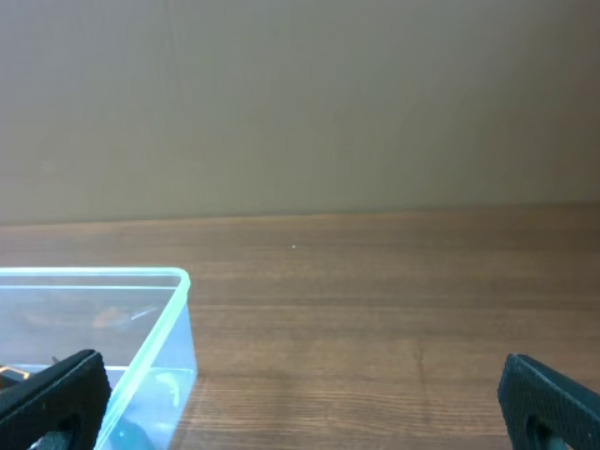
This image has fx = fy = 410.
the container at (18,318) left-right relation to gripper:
left
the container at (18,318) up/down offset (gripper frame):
5.7 inches down
